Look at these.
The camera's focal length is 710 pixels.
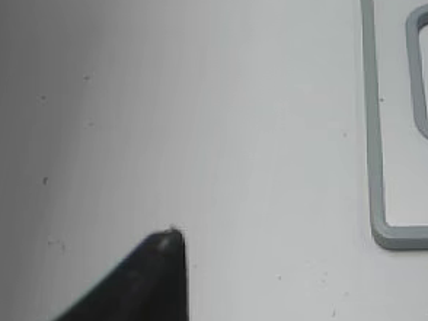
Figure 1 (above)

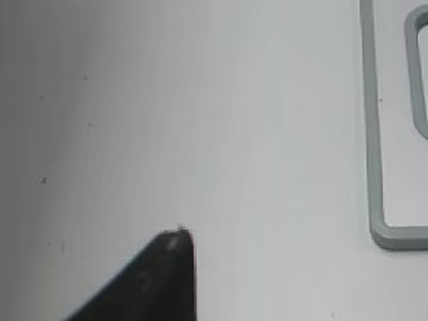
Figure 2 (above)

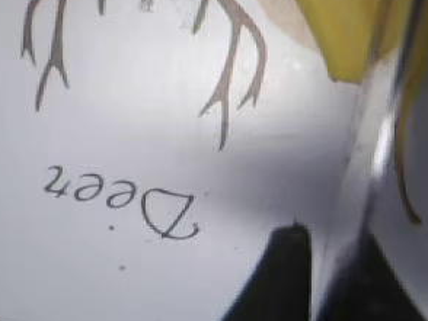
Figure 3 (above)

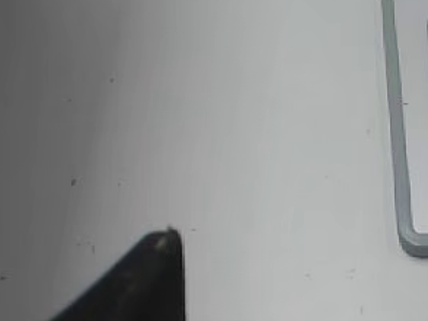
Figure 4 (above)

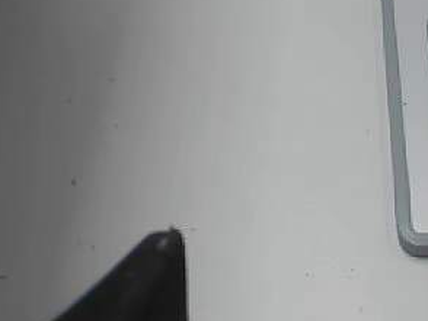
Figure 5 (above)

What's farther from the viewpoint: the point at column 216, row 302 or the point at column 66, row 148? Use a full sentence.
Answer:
Given the point at column 216, row 302 and the point at column 66, row 148, the farther one from the lens is the point at column 66, row 148.
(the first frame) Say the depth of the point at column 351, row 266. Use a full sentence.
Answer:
Seen from the camera, the point at column 351, row 266 lies at a depth of 0.355 m.
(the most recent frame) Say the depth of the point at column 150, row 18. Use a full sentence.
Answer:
The distance from the camera to the point at column 150, row 18 is 0.486 m.
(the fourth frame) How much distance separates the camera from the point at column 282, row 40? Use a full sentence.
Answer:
The estimated depth of the point at column 282, row 40 from the camera is 0.451 m.
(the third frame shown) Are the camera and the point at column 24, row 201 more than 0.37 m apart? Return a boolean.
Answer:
false
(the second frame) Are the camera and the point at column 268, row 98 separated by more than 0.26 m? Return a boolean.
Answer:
true
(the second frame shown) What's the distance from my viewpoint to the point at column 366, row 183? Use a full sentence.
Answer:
The camera sees the point at column 366, row 183 at a depth of 0.380 m.
